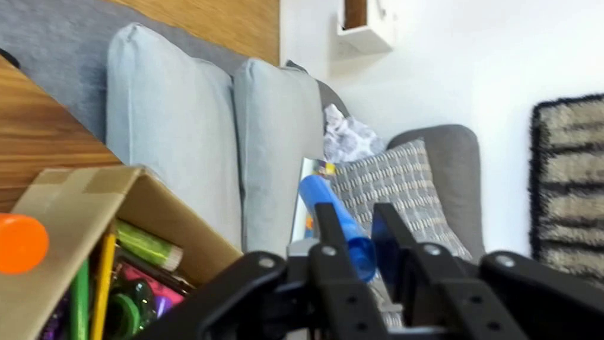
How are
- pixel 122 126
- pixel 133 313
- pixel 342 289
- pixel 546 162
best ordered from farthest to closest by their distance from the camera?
pixel 546 162
pixel 122 126
pixel 133 313
pixel 342 289

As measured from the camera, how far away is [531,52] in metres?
1.50

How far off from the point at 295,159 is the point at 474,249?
0.84 meters

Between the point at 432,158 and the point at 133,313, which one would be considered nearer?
the point at 133,313

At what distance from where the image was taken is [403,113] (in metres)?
1.72

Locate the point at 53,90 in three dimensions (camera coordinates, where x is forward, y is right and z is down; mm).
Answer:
(739, -433, -139)

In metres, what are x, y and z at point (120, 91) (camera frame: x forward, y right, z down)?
(0.765, -0.325, -0.141)

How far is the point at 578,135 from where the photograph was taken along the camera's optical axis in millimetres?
1421

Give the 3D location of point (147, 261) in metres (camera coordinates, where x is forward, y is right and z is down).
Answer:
(0.308, -0.113, 0.067)

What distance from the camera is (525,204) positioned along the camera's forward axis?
1507 millimetres

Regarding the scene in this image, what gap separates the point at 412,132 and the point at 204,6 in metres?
0.86

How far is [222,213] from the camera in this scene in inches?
33.43

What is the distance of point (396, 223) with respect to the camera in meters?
0.15

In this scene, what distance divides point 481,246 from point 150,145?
118.3 cm

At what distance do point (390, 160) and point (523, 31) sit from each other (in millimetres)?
603

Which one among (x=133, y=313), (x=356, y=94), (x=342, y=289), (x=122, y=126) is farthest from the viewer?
(x=356, y=94)

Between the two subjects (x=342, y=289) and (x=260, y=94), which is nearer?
(x=342, y=289)

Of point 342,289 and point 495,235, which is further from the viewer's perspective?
point 495,235

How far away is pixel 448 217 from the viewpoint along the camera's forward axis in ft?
4.94

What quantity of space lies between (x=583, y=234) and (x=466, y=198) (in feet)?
1.17

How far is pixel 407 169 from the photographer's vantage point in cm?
148.8

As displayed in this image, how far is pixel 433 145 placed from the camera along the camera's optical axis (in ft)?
5.14

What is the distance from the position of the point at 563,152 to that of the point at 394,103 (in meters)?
0.59
